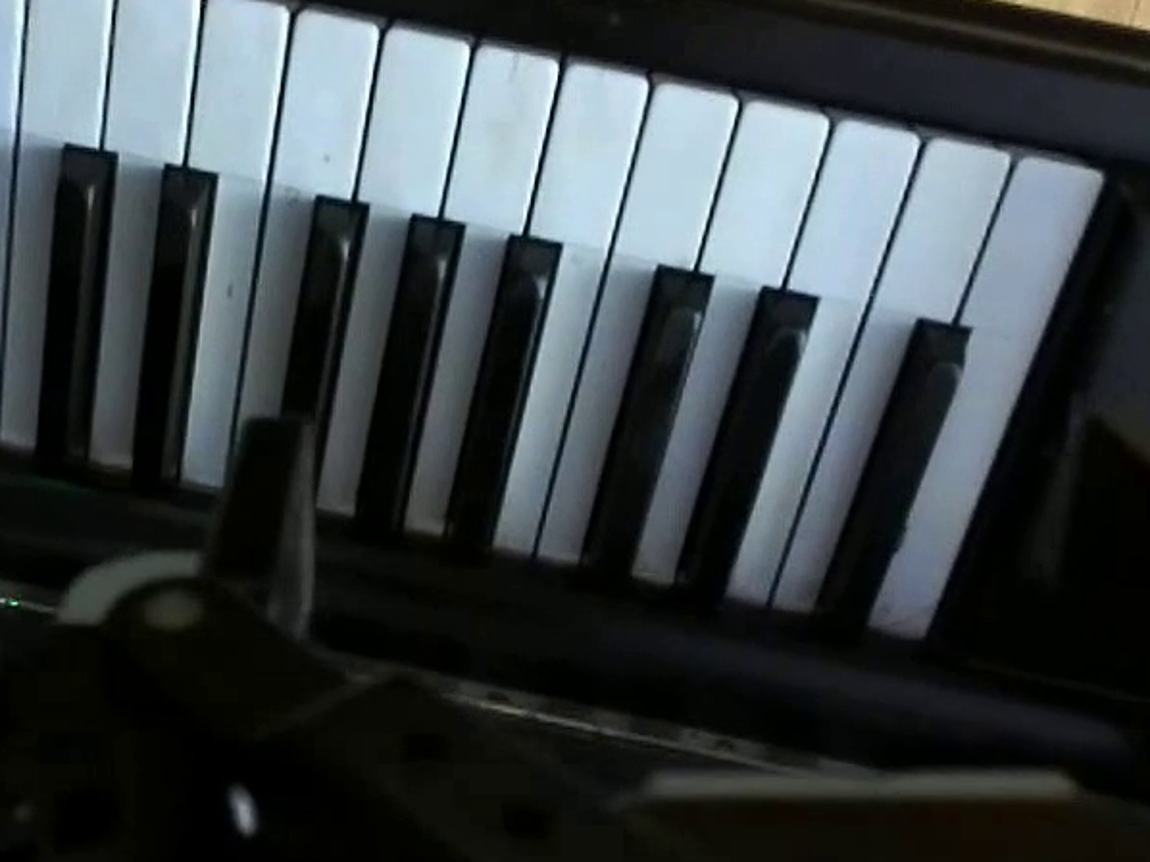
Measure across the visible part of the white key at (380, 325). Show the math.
True size ~ 14.1 cm
Edges: (351, 510), (428, 31)
Apparent size = sqrt((428 - 351)**2 + (510 - 31)**2) = 485 px
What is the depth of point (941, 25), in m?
0.368
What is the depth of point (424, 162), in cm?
37.6
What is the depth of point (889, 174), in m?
0.362
